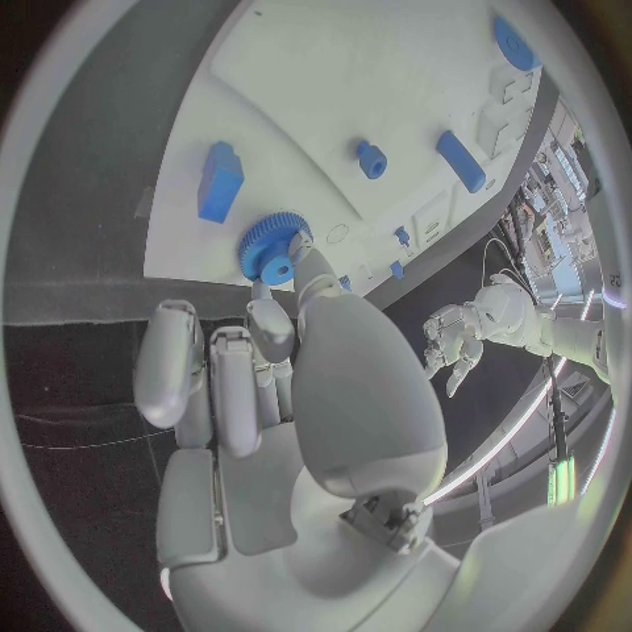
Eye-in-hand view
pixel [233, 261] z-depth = 138 mm.
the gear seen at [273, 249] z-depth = 118 mm.
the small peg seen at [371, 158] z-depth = 72 mm.
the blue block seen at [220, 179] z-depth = 54 mm.
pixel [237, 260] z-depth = 139 mm.
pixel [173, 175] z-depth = 61 mm.
